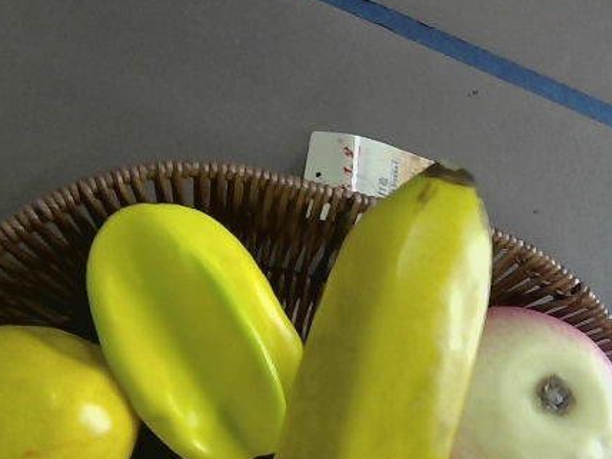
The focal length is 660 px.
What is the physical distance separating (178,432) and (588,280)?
0.22 m

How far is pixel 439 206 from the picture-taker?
124 mm

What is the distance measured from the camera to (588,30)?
338mm

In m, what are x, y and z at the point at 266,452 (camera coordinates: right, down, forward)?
(-0.014, 0.077, 0.226)

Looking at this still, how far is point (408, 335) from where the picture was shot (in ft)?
0.38

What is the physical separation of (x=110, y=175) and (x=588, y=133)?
0.23m

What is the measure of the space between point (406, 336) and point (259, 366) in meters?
0.11

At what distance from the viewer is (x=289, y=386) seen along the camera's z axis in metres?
0.22

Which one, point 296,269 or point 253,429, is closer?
point 253,429

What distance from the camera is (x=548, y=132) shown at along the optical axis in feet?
1.08

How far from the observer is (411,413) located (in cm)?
11.5

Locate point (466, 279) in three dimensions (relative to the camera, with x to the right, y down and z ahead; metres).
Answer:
(0.029, 0.009, 0.121)

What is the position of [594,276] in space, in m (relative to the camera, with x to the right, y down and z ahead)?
(0.143, 0.024, 0.330)

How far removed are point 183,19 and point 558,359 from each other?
0.689ft

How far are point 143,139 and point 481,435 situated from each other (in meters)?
0.18

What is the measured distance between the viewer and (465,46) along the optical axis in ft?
1.06

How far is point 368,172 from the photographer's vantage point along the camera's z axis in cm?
30.0

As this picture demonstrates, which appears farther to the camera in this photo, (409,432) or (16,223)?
(16,223)

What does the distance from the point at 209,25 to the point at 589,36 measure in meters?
0.19

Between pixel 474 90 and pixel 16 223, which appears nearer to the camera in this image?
pixel 16 223

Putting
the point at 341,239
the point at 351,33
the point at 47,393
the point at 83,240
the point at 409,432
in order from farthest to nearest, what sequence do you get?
1. the point at 351,33
2. the point at 341,239
3. the point at 83,240
4. the point at 47,393
5. the point at 409,432

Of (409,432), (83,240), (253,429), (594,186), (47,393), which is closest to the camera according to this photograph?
(409,432)

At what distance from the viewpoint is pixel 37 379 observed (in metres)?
0.20
